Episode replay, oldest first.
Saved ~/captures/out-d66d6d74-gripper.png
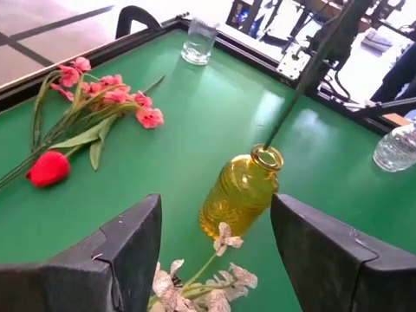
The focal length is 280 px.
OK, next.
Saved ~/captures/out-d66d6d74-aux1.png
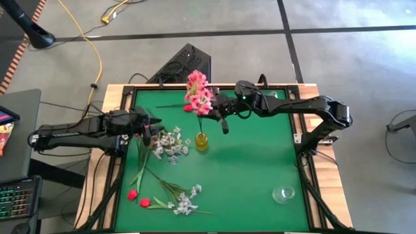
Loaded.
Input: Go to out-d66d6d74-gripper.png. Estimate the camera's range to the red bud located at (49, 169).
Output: About 0.316 metres from the camera.
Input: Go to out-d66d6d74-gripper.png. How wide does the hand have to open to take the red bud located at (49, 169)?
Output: Just about 0.046 metres.
